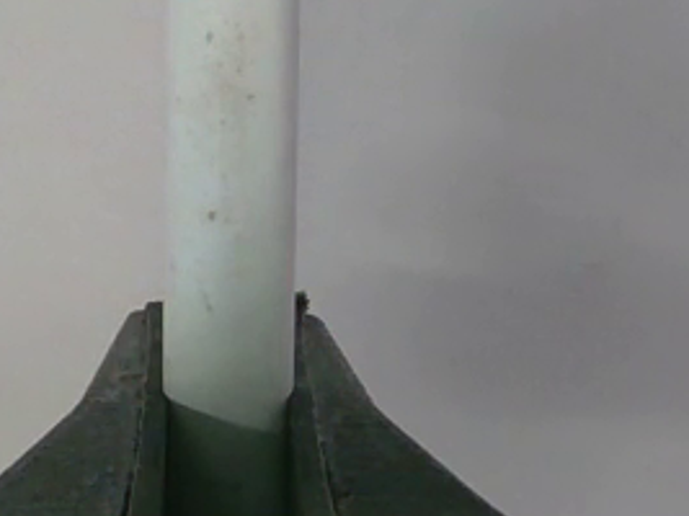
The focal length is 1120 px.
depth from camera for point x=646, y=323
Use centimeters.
about 25.3 cm
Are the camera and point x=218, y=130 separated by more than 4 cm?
yes
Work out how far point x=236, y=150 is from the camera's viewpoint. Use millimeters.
about 102 mm
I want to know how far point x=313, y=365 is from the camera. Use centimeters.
about 12.0 cm
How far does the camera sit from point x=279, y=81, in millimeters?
about 102 mm
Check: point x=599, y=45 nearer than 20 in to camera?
yes
